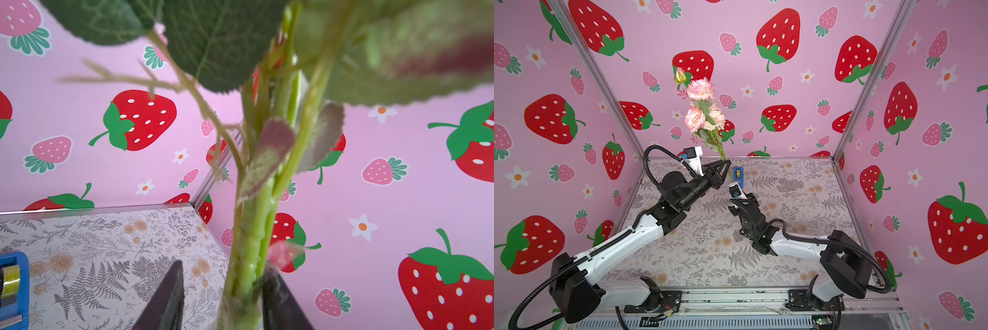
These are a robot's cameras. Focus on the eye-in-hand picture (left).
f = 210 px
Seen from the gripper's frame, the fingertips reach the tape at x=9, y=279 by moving 32.3 cm left, 22.2 cm down and 13.8 cm forward.
